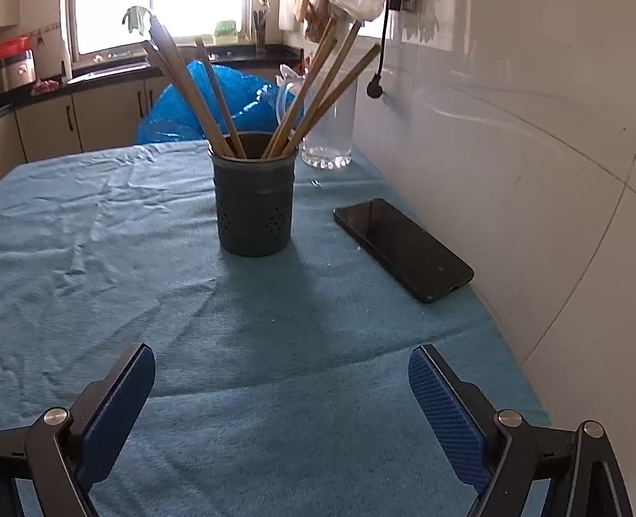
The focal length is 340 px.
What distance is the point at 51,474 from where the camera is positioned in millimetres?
41

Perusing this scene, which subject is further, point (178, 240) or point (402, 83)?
point (402, 83)

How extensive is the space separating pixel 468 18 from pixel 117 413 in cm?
57.4

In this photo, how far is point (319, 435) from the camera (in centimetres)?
18.8

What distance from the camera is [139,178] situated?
0.44 metres

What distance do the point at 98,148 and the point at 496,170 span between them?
1616 mm

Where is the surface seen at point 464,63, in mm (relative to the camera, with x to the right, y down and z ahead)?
(232, -293, 415)

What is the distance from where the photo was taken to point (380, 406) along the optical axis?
208mm

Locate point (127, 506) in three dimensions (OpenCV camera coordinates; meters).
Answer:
(-0.102, 0.143, 0.128)

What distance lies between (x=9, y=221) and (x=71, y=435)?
1.540ft

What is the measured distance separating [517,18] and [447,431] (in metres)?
0.46

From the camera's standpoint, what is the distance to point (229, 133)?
0.30 m

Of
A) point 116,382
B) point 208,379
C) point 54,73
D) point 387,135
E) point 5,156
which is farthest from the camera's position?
point 54,73

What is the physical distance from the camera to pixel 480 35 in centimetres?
36.2

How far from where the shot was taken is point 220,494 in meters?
0.15

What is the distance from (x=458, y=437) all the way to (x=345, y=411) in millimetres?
139

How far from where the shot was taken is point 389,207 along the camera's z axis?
40.6 centimetres

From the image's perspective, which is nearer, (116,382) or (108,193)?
(116,382)

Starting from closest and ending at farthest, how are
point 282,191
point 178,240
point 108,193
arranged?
point 282,191, point 178,240, point 108,193

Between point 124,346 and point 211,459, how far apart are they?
0.11m

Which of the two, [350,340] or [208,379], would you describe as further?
[350,340]

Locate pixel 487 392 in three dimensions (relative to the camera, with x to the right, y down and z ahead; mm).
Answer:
(131, 101, 218)

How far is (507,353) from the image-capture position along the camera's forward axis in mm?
248
